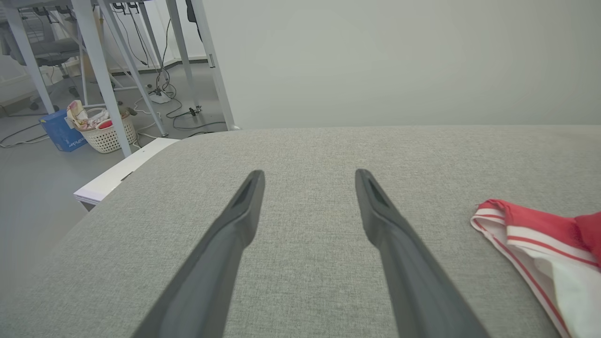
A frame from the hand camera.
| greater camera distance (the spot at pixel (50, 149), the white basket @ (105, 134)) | The spot at pixel (50, 149). |
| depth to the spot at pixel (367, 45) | 20.9 inches. |
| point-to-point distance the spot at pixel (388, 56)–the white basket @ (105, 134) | 53.0 inches. |
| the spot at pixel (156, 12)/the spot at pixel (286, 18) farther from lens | The spot at pixel (156, 12). |
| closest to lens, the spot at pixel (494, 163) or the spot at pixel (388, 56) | The spot at pixel (494, 163). |
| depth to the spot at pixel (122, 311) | 7.1 inches. |
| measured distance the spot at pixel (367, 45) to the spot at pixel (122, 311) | 23.9 inches. |
